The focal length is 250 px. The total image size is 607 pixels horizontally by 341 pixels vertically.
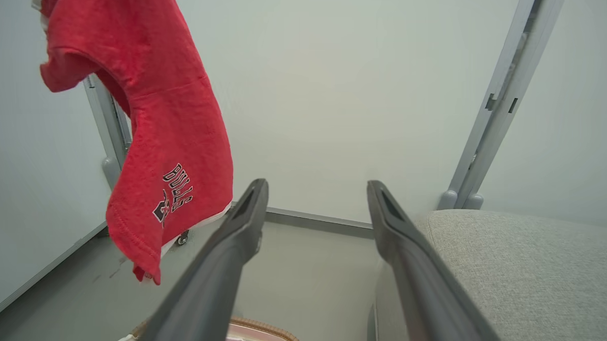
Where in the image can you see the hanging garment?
[156,111]

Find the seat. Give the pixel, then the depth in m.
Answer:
[517, 268], 0.294 m

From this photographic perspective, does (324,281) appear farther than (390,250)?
Yes

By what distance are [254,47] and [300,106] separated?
178 mm

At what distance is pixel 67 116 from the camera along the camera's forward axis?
55.0cm

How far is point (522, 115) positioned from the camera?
1.832 feet

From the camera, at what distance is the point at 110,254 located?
70.2 centimetres

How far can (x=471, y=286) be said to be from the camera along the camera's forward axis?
0.289 meters

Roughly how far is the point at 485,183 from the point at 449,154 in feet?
0.447

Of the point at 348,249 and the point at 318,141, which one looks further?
the point at 348,249

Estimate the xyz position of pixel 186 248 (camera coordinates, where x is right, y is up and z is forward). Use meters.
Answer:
(-0.345, -0.231, 0.742)

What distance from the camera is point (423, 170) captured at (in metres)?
0.666

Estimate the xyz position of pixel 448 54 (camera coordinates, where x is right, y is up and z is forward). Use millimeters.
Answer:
(323, 259, 534)

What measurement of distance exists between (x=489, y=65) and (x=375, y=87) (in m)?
0.251

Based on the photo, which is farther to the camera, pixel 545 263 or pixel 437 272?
pixel 545 263

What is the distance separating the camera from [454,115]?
0.591 m

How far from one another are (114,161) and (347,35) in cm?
68.5

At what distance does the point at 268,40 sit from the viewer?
581mm

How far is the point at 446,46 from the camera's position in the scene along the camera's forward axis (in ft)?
1.733
